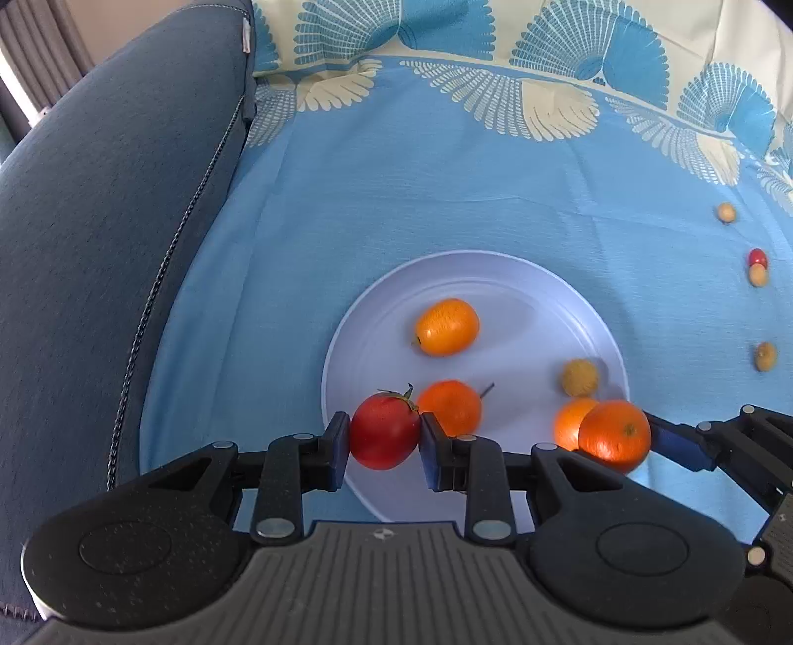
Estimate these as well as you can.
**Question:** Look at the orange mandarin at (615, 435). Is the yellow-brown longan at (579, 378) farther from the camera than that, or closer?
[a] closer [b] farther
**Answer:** [b] farther

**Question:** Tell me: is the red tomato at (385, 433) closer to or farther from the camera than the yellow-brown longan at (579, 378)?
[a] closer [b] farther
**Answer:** [a] closer

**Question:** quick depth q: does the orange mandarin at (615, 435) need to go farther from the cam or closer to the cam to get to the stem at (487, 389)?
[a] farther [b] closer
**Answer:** [a] farther

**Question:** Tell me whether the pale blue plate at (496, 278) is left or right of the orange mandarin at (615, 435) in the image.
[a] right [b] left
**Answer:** [b] left

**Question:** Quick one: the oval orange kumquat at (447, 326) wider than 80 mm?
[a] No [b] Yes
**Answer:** [a] No

